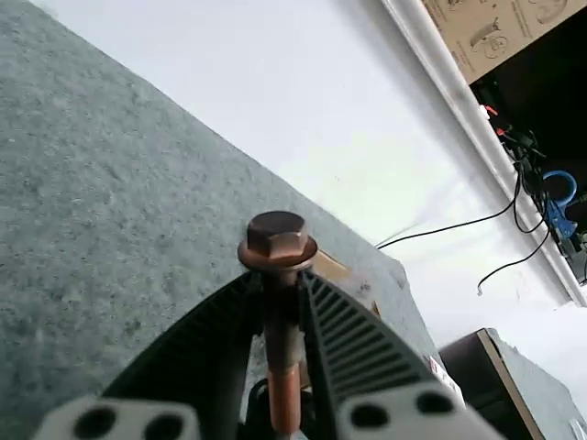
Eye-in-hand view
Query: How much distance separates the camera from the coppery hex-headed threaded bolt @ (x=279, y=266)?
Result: About 11.5cm from the camera.
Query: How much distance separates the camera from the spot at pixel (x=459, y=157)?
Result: About 70.3cm from the camera.
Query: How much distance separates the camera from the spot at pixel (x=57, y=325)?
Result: About 22.3cm from the camera.
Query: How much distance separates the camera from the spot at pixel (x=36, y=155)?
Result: About 28.3cm from the camera.
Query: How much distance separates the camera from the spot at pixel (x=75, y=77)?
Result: About 37.1cm from the camera.
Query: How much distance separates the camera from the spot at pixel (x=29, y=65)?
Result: About 33.3cm from the camera.
